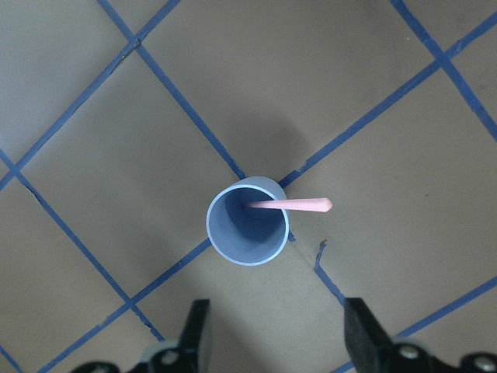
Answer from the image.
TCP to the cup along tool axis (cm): 26.3
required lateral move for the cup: left
